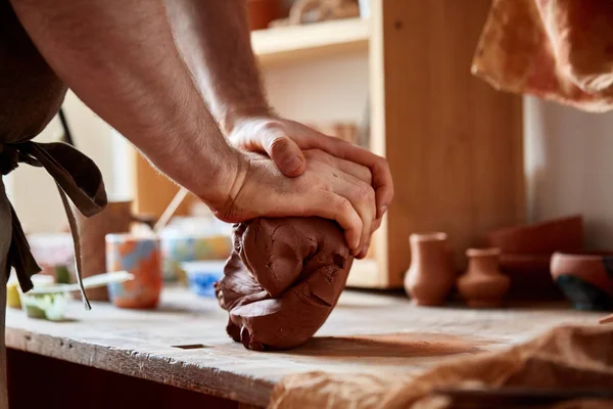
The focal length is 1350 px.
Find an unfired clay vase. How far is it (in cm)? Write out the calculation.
Position in the image: (96, 239)
Opposite edges: (87, 296), (113, 201)
Apparent span = sqrt((113 - 87)^2 + (296 - 201)^2) = 98 px
Actual span ≈ 14.4 cm
Distance = focal length * actual span / apparent span = 1350 * 14.4 / 98 = 198.4 cm
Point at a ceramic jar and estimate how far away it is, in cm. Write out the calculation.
Position in the image: (137, 266)
Opposite edges: (129, 234), (141, 308)
Apparent span = sqrt((141 - 129)^2 + (308 - 234)^2) = 75 px
Actual span ≈ 10.4 cm
Distance = focal length * actual span / apparent span = 1350 * 10.4 / 75 = 187.2 cm
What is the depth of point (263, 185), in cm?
147.7
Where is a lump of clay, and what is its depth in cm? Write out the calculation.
Position in the image: (282, 280)
Opposite edges: (237, 341), (327, 220)
Apparent span = sqrt((327 - 237)^2 + (341 - 220)^2) = 151 px
Actual span ≈ 16.7 cm
Distance = focal length * actual span / apparent span = 1350 * 16.7 / 151 = 149.3 cm
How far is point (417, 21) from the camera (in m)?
1.972
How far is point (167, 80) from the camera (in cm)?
135.6
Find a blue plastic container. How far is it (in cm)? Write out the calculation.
Position in the image: (203, 275)
Opposite edges: (188, 281), (225, 264)
Apparent span = sqrt((225 - 188)^2 + (281 - 264)^2) = 41 px
Actual span ≈ 6.0 cm
Distance = focal length * actual span / apparent span = 1350 * 6.0 / 41 = 197.6 cm
